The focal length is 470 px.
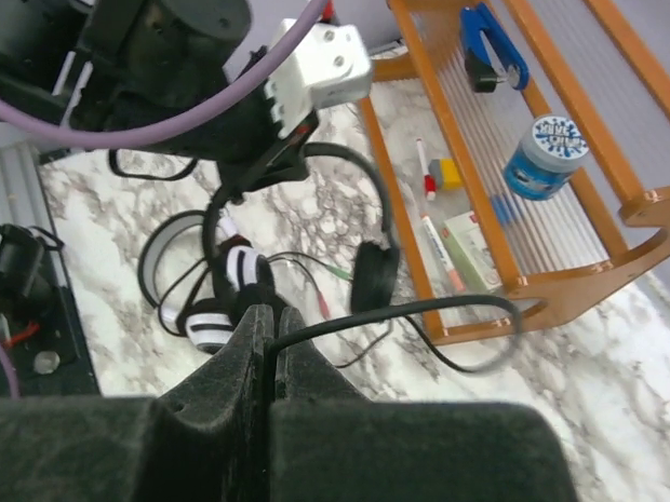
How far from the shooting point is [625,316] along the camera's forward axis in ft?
2.158

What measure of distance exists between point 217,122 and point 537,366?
510 millimetres

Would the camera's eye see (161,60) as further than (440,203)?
No

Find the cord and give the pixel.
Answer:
[398, 309]

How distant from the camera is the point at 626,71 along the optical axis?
46.3cm

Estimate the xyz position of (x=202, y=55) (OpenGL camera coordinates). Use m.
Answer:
(-0.068, 0.100, -0.234)

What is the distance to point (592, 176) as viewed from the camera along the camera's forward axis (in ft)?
1.798

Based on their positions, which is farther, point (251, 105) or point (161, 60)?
point (251, 105)

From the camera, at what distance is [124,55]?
23.9 cm

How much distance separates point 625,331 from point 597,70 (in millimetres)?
358

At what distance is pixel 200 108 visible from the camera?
24.8 centimetres

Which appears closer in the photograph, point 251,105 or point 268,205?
point 251,105

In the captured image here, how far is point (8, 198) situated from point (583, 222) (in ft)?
2.543

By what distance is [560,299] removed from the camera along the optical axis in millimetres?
530

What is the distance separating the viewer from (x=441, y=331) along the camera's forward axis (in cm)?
58.9

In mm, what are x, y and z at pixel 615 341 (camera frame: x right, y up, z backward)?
(364, -119, -639)

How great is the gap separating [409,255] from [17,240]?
18.78 inches

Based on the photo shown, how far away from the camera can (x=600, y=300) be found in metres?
0.556
